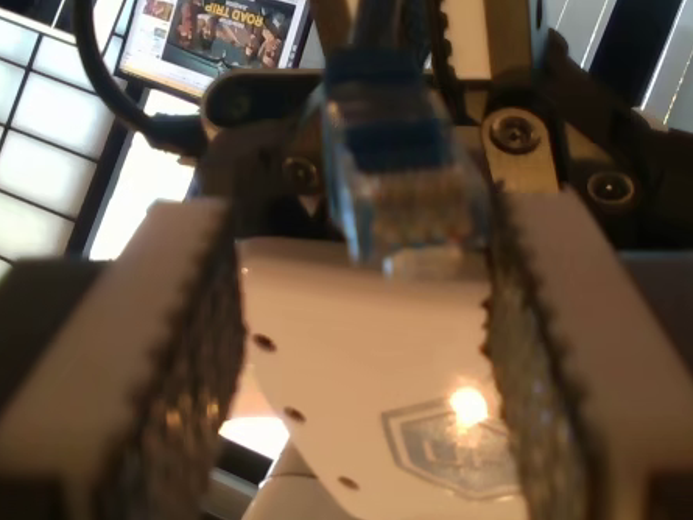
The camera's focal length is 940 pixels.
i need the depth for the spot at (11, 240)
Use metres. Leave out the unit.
2.75
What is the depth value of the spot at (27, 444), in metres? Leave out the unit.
0.07
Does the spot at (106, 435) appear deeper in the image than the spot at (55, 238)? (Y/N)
N.
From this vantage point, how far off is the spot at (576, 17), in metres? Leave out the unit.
3.00
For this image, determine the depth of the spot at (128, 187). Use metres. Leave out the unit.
2.64
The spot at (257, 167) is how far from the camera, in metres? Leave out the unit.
0.15
